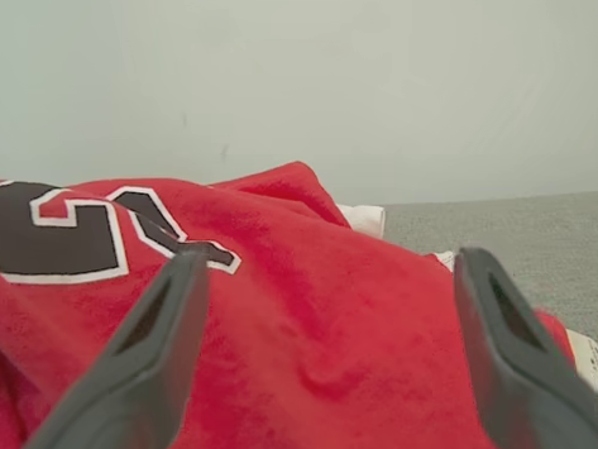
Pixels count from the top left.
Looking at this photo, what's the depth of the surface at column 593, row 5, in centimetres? roughly 54.0 cm
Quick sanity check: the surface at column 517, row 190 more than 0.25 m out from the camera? yes
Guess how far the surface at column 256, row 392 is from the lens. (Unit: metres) roughly 0.203 m
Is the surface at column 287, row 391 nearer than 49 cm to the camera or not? yes
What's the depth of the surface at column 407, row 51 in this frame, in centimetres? roughly 57.4 cm
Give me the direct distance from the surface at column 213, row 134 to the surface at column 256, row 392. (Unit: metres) roughly 0.453 m
